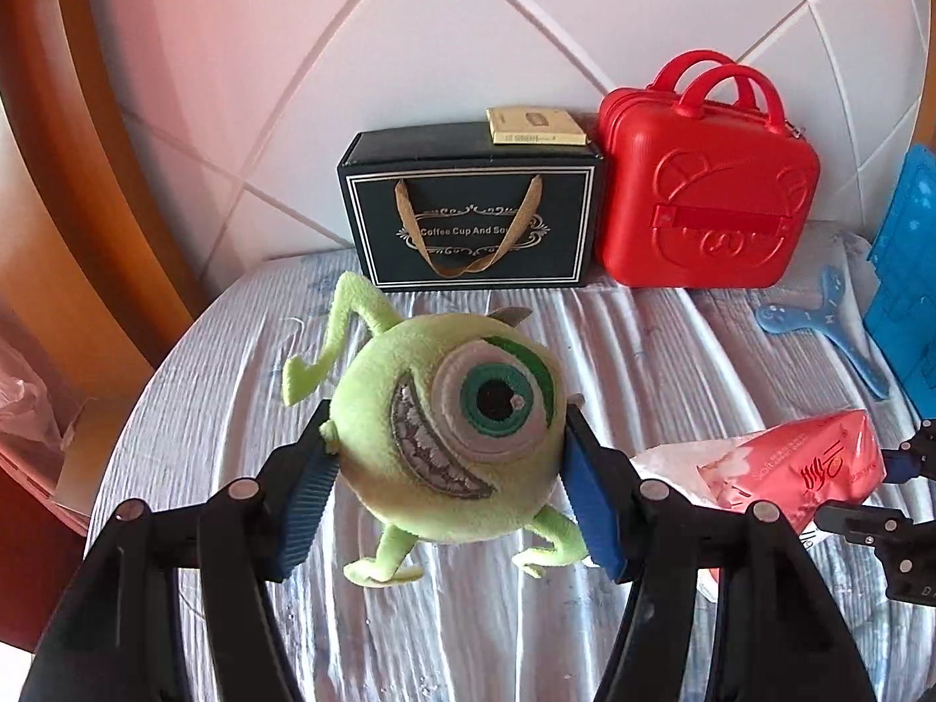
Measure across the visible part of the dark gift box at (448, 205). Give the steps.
Real size ≈ 28.0 cm
Edge pixels: (346, 209), (599, 201)
Apparent size = √((599 - 346)² + (209 - 201)²) = 253 px
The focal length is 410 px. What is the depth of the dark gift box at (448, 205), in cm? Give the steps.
Distance from the camera = focal length × real size / apparent size = 410 × 28.0 / 253 = 45.4 cm
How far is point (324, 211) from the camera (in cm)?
57.5
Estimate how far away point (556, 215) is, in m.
0.431
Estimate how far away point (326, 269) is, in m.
0.575
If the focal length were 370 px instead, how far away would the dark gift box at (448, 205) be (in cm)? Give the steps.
Distance from the camera = focal length × real size / apparent size = 370 × 28.0 / 253 = 40.9 cm
